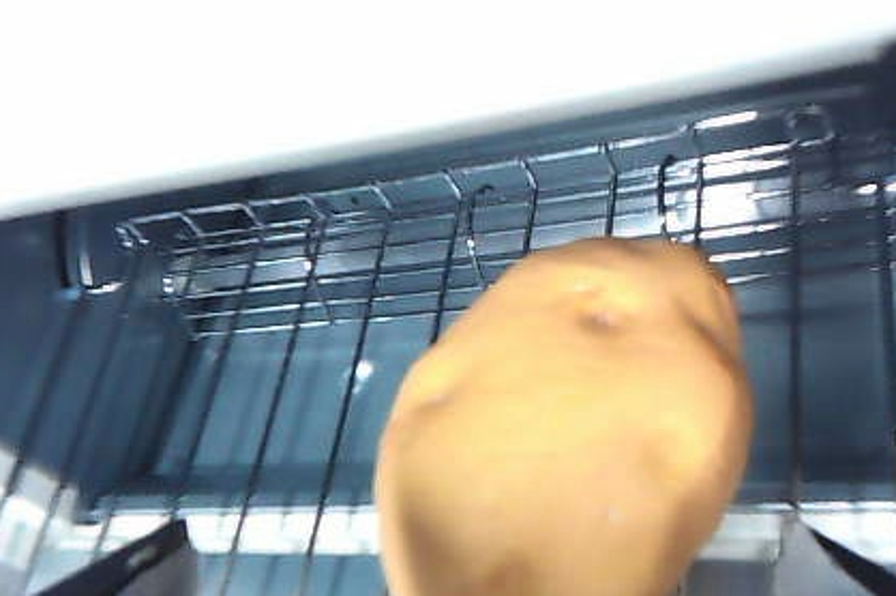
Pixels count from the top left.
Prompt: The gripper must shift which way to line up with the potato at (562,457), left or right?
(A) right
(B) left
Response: A

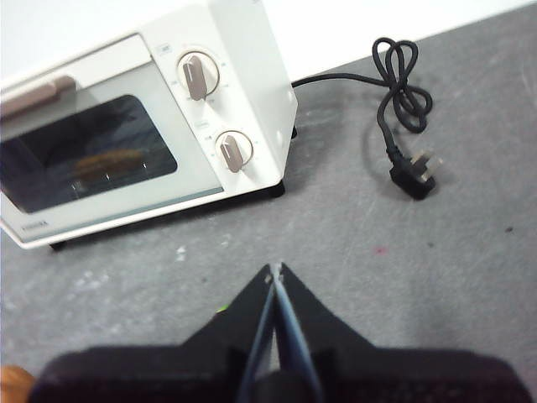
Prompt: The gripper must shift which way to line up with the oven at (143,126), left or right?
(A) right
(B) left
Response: B

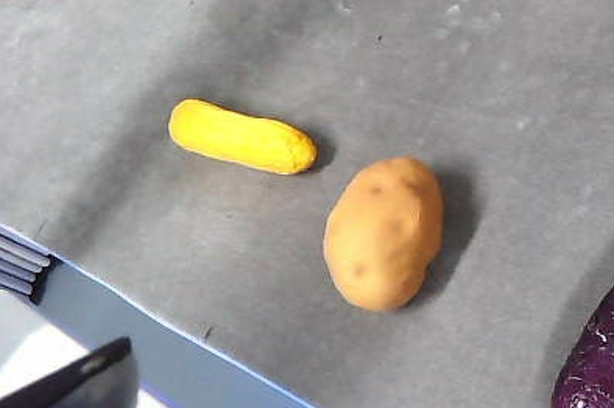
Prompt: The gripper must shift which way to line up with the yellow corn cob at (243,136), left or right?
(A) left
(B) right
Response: A

